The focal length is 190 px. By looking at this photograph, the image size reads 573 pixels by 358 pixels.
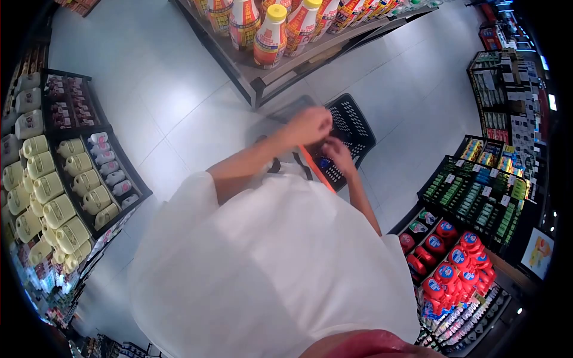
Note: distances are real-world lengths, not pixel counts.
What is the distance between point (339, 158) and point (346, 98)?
0.655 metres

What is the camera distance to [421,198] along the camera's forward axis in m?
1.732

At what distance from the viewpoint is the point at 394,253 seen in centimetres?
30.4

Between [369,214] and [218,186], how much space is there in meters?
0.399

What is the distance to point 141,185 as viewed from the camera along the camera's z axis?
4.092ft

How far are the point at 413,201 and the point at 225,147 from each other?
85.74 inches

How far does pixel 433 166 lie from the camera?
68.06 inches

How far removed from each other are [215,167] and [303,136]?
0.211 m

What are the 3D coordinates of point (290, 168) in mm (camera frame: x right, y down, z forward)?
(29, 1, 573)

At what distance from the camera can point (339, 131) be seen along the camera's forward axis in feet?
4.468

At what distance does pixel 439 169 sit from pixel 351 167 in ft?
7.101

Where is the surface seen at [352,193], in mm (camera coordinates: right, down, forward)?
(202, 71, 496)

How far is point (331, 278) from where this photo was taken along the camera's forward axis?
0.622ft

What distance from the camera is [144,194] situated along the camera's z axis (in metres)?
1.258

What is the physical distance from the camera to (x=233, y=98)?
4.282 ft

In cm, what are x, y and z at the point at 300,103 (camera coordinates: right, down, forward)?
(16.3, -53.9, 147.5)

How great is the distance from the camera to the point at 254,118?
1379 mm
